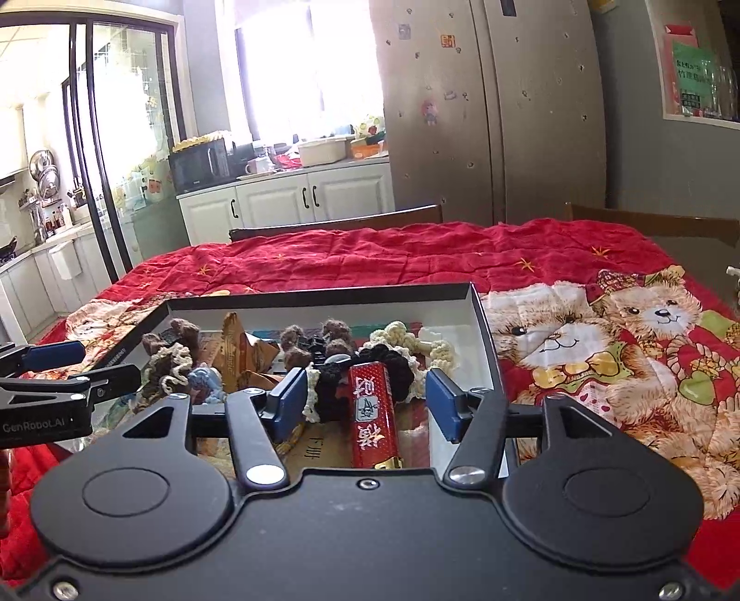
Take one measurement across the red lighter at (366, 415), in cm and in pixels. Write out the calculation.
Actual span: about 2.2 cm
Edge pixels: (352, 416), (393, 415)
Span in the image = sqrt((393 - 352)^2 + (416 - 415)^2) = 41 px
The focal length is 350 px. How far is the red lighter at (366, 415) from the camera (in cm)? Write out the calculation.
Distance from the camera = focal length * actual span / span in the image = 350 * 2.2 / 41 = 18.8 cm
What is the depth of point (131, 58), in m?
1.487
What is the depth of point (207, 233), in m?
1.949
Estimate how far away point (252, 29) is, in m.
1.760
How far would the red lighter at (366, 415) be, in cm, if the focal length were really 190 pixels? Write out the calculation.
Distance from the camera = focal length * actual span / span in the image = 190 * 2.2 / 41 = 10.2 cm
